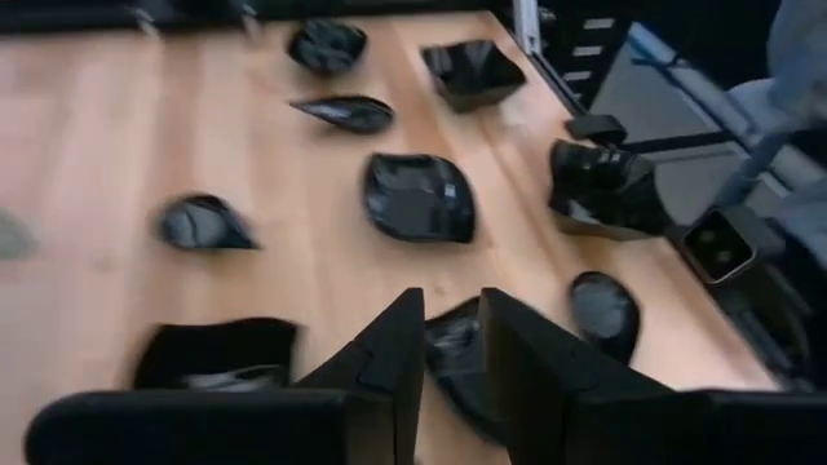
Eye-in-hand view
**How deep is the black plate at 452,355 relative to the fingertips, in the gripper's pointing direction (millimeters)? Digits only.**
113

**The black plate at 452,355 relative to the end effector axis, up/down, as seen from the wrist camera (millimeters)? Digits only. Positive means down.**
96

